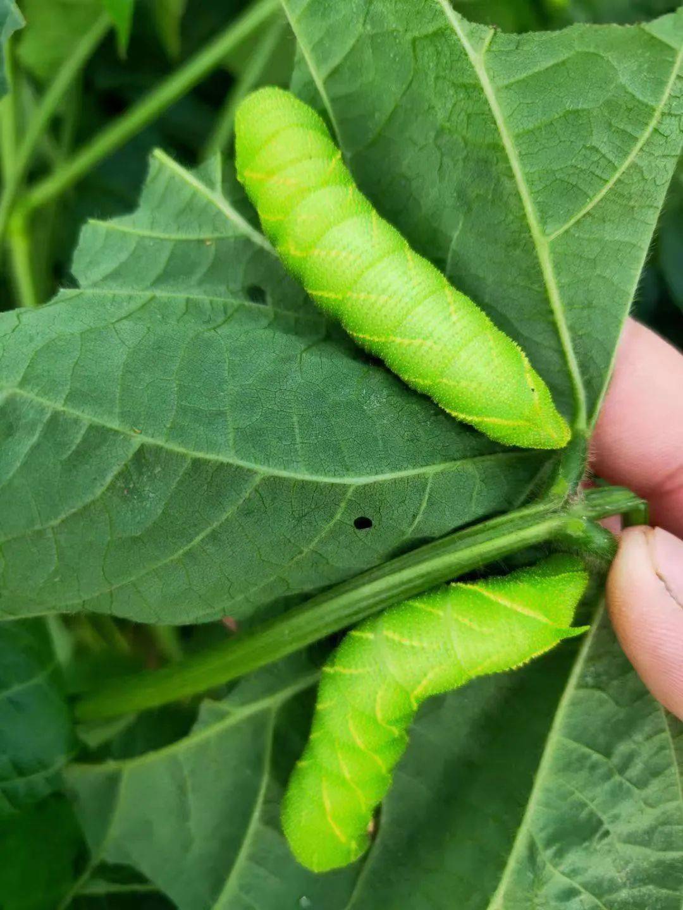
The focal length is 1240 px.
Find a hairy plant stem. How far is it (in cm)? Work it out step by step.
Pixel: (362, 601)
Edges: (79, 719), (626, 491)
Span in pixels = sqrt((626 - 79)^2 + (719 - 491)^2) = 593 px
Real span: about 8.3 cm
Depth = focal length * real span / span in pixels = 1240 * 8.3 / 593 = 17.4 cm
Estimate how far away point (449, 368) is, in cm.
16.7
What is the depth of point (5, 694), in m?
0.176
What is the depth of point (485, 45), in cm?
16.2
